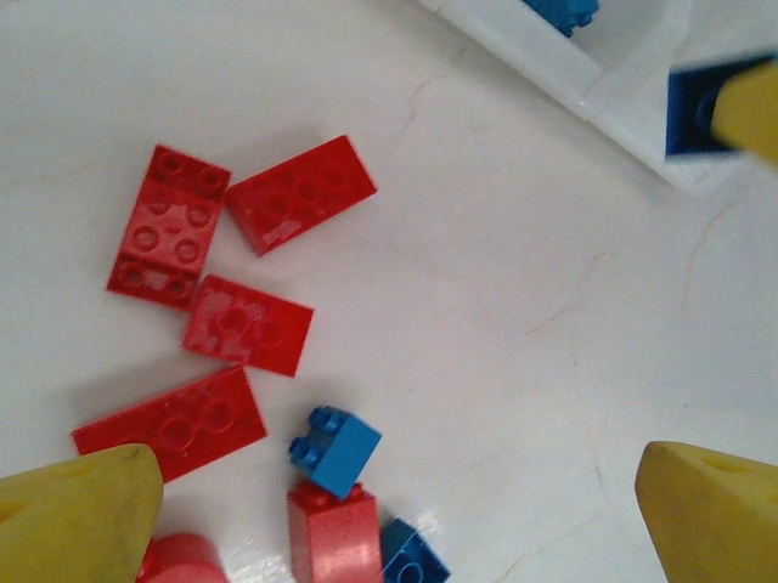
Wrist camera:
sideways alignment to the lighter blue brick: 2.5 centimetres to the left.
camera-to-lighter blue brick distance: 20.2 centimetres.
